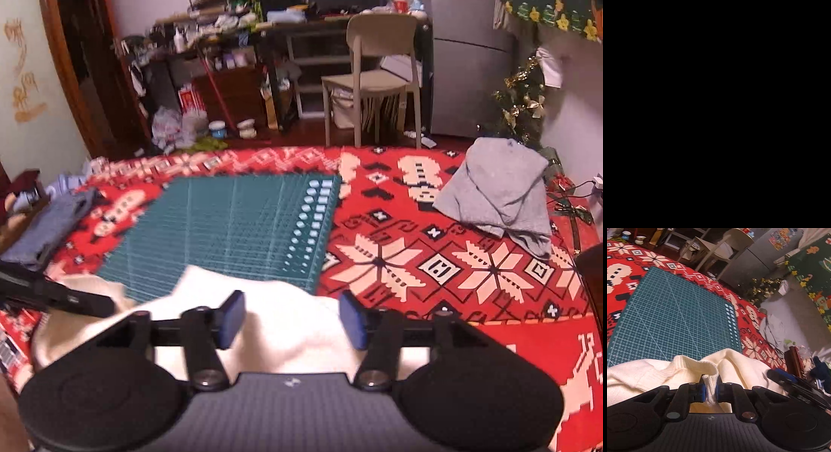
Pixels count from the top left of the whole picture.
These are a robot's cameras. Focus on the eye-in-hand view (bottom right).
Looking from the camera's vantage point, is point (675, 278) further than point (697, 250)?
No

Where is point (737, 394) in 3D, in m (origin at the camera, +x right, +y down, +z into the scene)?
(0.013, 0.037, 0.081)

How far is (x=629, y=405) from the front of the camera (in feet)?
0.177

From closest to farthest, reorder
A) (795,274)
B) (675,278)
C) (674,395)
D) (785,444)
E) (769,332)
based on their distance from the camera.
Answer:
(785,444), (674,395), (675,278), (769,332), (795,274)

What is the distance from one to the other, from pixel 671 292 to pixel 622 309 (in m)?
0.134

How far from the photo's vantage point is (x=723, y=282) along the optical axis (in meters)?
1.733

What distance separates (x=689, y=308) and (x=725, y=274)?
63.09 inches

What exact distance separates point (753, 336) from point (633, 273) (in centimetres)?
41.8

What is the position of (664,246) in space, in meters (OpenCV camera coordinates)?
(-0.732, -1.346, 1.327)

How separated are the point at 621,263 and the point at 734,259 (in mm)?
1207

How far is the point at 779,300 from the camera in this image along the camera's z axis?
4.819ft

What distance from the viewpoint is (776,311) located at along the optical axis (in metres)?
1.474

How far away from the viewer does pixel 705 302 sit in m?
0.352

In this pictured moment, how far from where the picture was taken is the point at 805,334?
1.086 m

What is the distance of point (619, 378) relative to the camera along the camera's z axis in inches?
4.67

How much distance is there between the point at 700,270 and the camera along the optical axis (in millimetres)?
1524

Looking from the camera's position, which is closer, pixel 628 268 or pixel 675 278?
pixel 628 268

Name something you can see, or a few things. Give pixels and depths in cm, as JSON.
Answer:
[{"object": "cream knit sweater", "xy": [642, 376], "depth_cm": 14.1}, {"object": "green cutting mat", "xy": [677, 317], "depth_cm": 25.9}]
